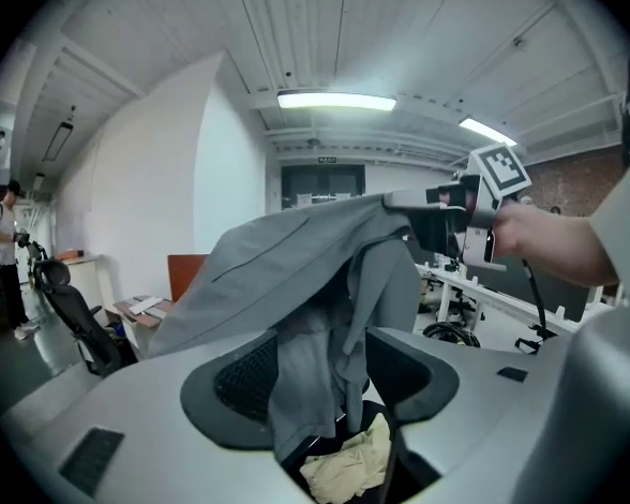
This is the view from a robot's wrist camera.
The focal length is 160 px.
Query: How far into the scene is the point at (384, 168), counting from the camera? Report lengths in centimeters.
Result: approx. 327.8 cm
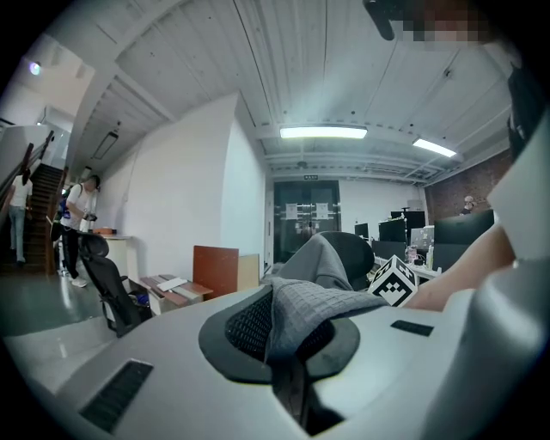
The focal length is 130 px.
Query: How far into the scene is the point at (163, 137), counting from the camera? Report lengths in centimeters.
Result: approx. 137.8 cm
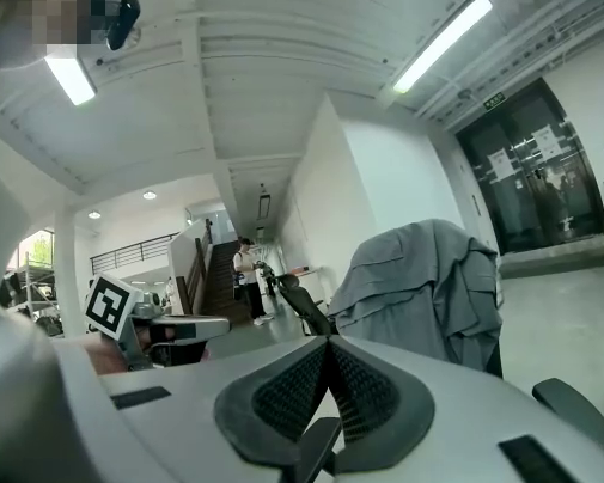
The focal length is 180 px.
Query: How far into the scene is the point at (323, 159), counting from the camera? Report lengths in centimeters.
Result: approx. 209.3 cm
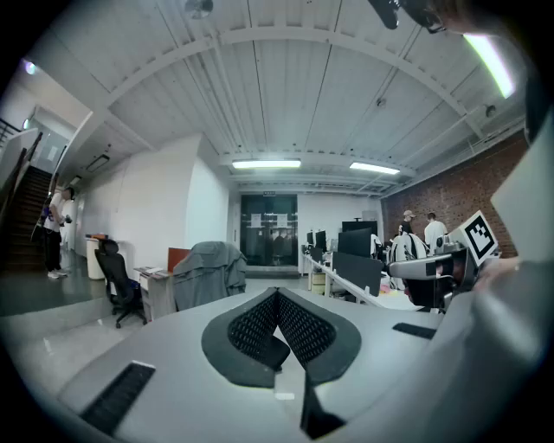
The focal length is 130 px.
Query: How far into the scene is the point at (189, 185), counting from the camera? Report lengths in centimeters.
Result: approx. 164.5 cm
